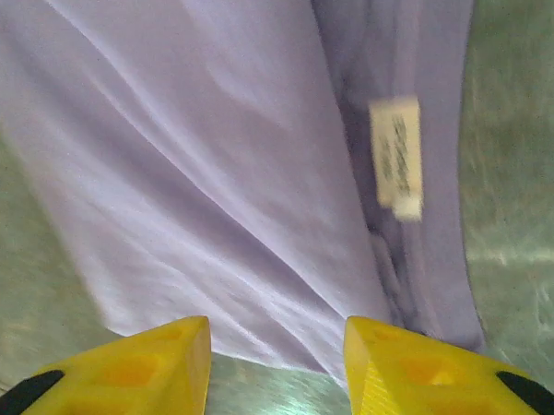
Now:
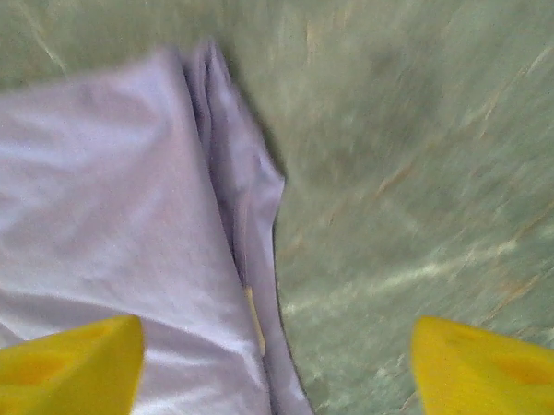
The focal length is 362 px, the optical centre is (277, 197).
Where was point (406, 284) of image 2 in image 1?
out of view
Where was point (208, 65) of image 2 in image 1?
out of view
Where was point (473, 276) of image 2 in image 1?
out of view
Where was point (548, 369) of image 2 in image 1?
on the gripper
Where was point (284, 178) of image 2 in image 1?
out of view
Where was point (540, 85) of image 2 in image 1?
out of view
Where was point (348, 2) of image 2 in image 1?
out of view
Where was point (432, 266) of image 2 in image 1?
out of view
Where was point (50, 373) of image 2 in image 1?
on the gripper
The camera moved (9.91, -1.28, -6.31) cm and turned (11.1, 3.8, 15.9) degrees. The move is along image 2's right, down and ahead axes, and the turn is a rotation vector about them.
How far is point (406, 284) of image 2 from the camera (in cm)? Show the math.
In image 1: out of view, so can't triangulate
Estimated depth ≈ 17.1 cm
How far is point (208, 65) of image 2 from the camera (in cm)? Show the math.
In image 1: out of view, so can't triangulate
Estimated depth ≈ 16.9 cm
